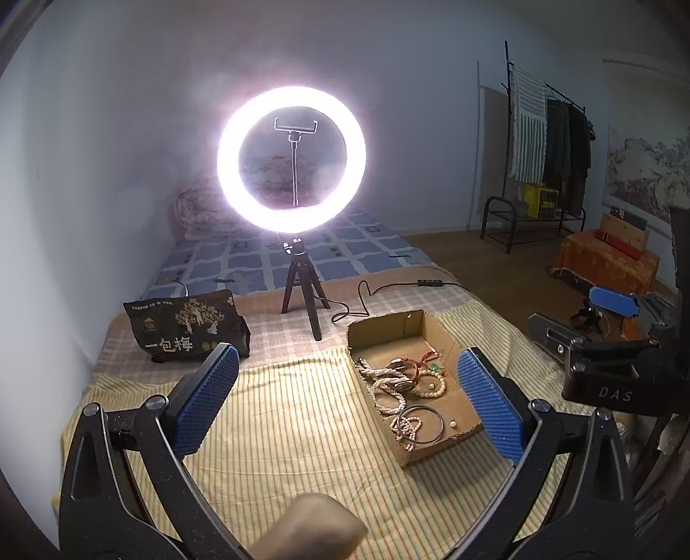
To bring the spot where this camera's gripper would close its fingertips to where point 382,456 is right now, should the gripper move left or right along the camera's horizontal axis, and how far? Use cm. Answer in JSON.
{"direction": "right", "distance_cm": 5.0}

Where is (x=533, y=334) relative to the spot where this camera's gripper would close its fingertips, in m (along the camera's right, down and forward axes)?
(0.126, 0.007, 0.012)

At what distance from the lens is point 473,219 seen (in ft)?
7.194

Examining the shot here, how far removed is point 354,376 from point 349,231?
82.3 centimetres

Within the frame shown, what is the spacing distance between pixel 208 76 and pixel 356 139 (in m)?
1.460

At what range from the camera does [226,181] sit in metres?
0.383

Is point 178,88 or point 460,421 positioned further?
point 178,88

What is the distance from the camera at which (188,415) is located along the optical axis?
67 millimetres

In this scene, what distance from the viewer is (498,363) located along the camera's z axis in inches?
16.81

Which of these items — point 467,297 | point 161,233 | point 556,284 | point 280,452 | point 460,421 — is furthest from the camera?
point 556,284

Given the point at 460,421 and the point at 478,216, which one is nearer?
the point at 460,421

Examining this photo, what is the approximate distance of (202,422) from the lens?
75 millimetres

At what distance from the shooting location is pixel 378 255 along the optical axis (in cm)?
93.3

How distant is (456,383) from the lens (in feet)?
1.309

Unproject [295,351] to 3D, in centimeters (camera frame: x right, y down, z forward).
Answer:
(-9.6, 15.2, 49.0)

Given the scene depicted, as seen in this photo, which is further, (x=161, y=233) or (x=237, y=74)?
(x=237, y=74)

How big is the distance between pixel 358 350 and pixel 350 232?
2.498 feet

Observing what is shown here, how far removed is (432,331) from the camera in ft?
1.563

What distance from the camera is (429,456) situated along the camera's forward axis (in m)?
0.288

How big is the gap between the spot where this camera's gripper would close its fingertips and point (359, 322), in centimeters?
34.5

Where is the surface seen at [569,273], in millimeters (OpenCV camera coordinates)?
(1462, 8, 1282)

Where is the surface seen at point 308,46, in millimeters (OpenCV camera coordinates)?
(-240, -1442, 1233)

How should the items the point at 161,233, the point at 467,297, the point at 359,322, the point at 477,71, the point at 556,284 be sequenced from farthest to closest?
the point at 477,71, the point at 556,284, the point at 161,233, the point at 467,297, the point at 359,322

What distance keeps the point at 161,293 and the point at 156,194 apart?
0.483 metres

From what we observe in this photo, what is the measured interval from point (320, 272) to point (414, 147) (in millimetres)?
1451

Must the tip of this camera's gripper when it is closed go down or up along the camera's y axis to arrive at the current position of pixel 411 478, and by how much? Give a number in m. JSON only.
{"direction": "down", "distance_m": 0.234}

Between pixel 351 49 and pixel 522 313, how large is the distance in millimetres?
1912
